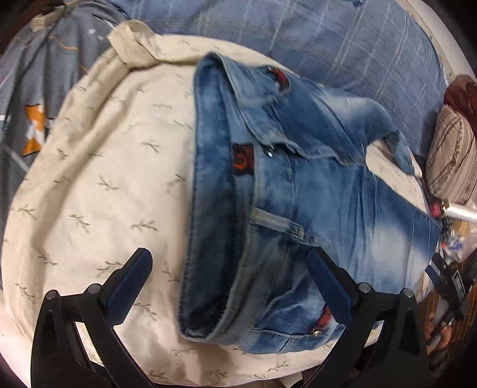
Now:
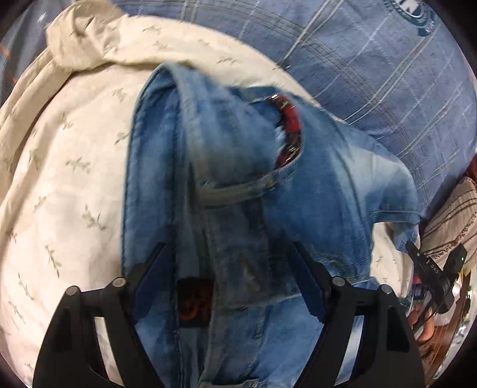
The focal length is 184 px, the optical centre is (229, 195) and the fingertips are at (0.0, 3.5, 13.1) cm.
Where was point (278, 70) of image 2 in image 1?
[267, 58]
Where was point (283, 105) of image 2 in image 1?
[276, 71]
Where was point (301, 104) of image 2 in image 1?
[287, 73]
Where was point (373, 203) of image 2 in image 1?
[359, 130]
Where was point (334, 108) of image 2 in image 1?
[312, 77]
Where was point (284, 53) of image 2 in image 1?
[267, 47]
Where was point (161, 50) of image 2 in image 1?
[195, 52]
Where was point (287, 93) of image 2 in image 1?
[276, 67]
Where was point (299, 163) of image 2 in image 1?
[290, 95]
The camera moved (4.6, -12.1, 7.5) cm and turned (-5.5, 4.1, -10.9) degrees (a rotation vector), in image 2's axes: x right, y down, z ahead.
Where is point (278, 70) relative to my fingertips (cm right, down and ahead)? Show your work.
Same point in image 1: (267, 58)
Lens distortion: too large to triangulate
Depth ≈ 19.0 cm
Right of the camera ≈ 6.2 cm
Down from the camera ≈ -16.0 cm
Offset = (right, down, depth) - fingertips = (6.2, -16.0, 19.0) - (0.0, 3.5, 13.1) = (6.2, -19.5, 5.9) cm
If I closed now, would that point be between the fingertips? no
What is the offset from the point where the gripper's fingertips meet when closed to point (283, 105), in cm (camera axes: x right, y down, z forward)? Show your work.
Same point in image 1: (276, 71)
Lens distortion: too large to triangulate
Depth ≈ 15.2 cm
Right of the camera ≈ 5.1 cm
Down from the camera ≈ -8.5 cm
Offset = (right, down, depth) - fingertips = (5.1, -8.5, 15.2) - (0.0, 3.5, 13.1) = (5.1, -12.0, 2.1) cm
If I closed now, would that point be between the fingertips? no
